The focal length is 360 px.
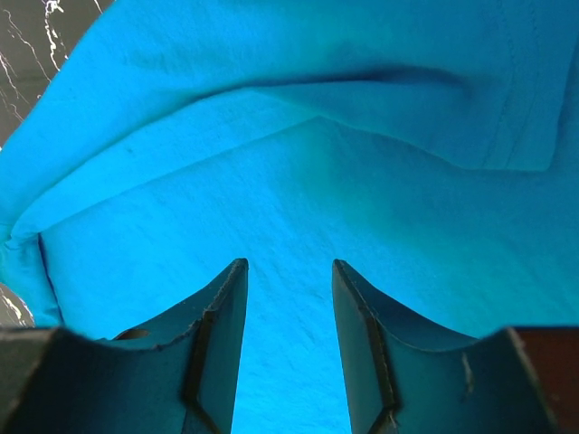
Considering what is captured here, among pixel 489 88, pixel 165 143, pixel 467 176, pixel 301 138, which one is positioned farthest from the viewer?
pixel 165 143

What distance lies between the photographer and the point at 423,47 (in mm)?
112

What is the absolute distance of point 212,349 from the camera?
0.084 metres

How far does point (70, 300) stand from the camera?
383 millimetres

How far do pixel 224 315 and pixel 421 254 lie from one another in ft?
0.310

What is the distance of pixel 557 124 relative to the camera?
0.111 m

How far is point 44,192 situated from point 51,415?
0.312 m

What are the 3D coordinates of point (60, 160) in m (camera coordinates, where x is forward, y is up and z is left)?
(0.255, 0.044, 0.170)

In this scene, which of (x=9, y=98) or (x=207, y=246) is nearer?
(x=207, y=246)

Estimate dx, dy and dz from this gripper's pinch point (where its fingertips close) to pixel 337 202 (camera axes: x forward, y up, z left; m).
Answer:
(0.015, 0.028, -0.022)

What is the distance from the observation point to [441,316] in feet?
0.540

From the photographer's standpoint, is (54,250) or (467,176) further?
(54,250)

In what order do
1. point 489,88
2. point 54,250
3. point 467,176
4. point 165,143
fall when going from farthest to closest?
point 54,250, point 165,143, point 467,176, point 489,88

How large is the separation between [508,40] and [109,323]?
15.26 inches

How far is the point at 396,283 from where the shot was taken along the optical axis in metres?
0.168

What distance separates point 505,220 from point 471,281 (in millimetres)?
32

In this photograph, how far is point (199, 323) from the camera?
0.273ft

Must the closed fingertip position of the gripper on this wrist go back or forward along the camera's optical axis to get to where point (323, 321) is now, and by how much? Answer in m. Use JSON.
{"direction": "forward", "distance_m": 0.055}

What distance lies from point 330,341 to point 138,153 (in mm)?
154

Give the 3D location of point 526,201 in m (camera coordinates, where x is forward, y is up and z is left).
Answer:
(0.126, 0.007, -0.083)

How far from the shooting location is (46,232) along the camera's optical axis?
33.0 centimetres

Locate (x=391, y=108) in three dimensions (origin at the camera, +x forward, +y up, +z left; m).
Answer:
(0.121, 0.038, -0.034)

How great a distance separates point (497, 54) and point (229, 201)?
0.139 meters

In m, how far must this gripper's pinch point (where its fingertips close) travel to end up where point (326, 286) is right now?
0.048

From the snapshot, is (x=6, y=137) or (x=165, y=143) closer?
(x=165, y=143)

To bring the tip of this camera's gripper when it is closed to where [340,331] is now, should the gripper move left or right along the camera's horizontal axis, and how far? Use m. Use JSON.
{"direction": "right", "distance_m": 0.019}

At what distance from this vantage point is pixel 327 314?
20.0cm
